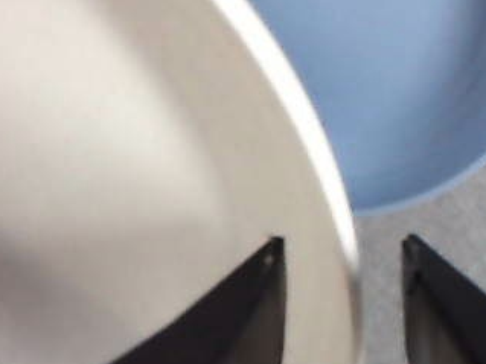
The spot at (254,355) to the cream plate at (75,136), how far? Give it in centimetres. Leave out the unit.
9.0
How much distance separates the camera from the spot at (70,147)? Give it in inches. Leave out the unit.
7.0
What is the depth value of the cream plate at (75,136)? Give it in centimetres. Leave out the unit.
17.6
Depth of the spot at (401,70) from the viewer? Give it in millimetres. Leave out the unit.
244
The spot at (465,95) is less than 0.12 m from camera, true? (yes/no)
no
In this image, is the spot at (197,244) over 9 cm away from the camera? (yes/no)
yes
